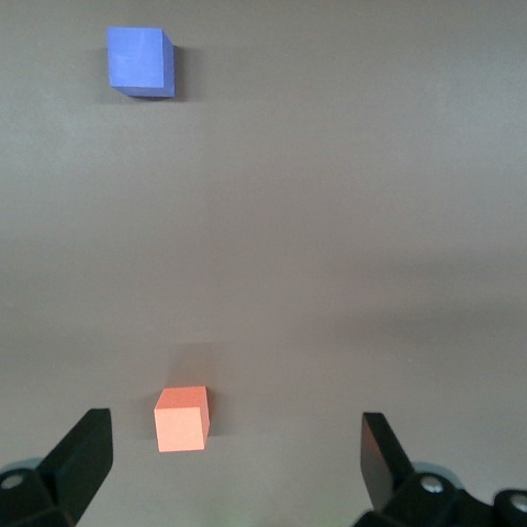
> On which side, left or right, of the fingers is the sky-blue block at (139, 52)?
left
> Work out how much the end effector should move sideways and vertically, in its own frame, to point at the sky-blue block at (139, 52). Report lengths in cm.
12.4 left, 25.3 up
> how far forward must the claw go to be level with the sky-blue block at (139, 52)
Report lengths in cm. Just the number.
32.1
